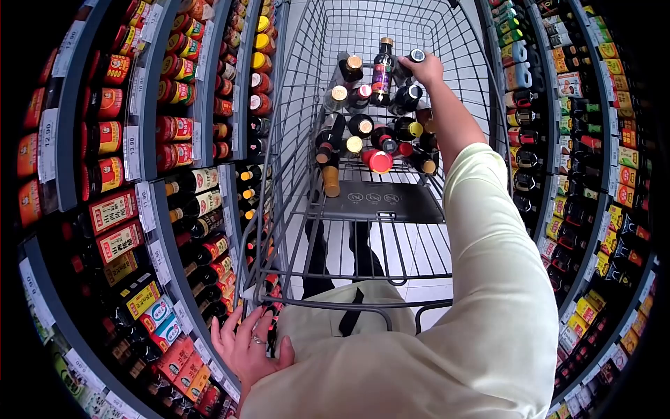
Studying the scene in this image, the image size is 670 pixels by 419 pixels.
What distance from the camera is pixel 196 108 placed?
0.438 m

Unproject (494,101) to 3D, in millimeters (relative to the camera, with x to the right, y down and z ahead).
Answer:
(918, -622, 912)

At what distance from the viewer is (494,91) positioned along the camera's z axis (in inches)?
35.41

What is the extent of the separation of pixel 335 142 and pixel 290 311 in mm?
526

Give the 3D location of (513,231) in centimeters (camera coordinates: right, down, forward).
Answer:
(15.5, 2.3, 14.4)

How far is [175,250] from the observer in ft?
1.199

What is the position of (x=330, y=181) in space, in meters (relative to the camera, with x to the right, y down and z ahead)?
(-0.021, -0.055, 0.475)

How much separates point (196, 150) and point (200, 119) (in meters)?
0.092

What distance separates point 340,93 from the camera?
385 millimetres

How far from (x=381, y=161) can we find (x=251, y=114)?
64.2cm

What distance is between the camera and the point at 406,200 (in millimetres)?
470

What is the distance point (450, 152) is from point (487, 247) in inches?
6.04

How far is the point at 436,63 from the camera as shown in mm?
349

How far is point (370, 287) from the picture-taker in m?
0.610

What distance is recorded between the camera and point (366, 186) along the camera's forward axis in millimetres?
527

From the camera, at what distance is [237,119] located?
0.660 m
